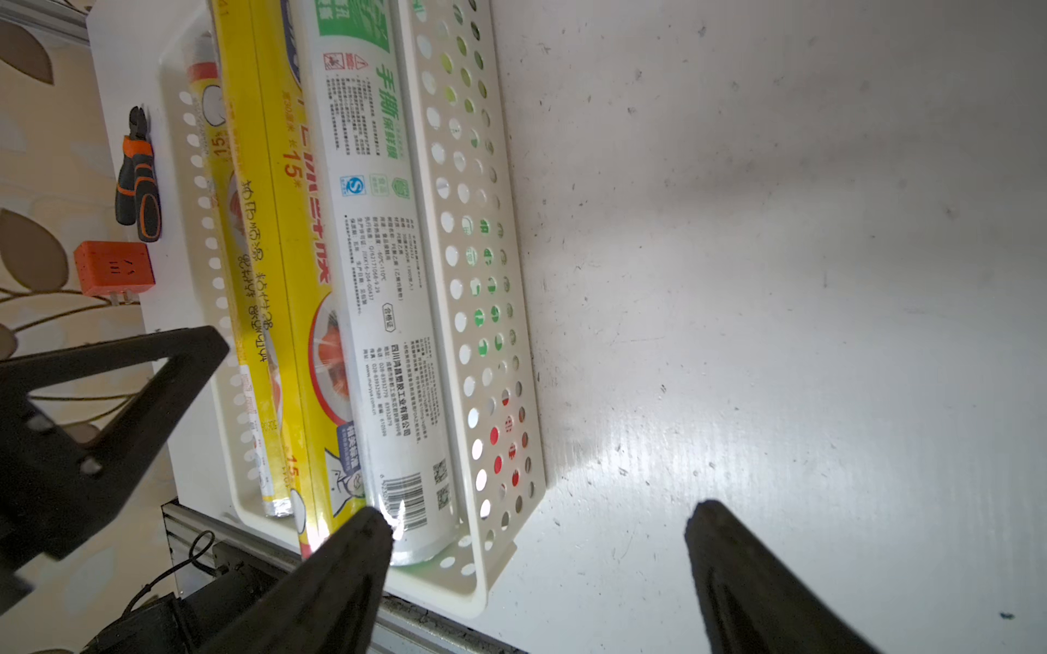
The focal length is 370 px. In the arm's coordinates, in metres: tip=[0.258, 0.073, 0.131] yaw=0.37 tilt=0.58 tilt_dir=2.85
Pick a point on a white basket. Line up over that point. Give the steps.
White basket: at (488, 387)
Spot straight below the gripper: (632, 394)
Offset right in the image ≈ -0.062 m
Offset up in the image ≈ 0.008 m
Image right, in the arm's axes = (cos(yaw), sin(yaw)) = (cos(0.37), sin(0.37)) = (0.932, 0.362)
Image up, in the arm's axes = (-sin(yaw), cos(yaw)) = (-0.362, 0.932)
Move = offset right × image right + offset up × image up = -0.062 × (0.932, 0.362) + 0.008 × (-0.362, 0.932) = (-0.061, -0.015) m
Target = tip + move = (0.258, 0.073) + (-0.061, -0.015) = (0.197, 0.058) m
Distance to move = √((-0.061)² + (-0.015)²) = 0.063 m
Lined up before moving (within 0.02 m)? 0.063 ≥ 0.02, so no
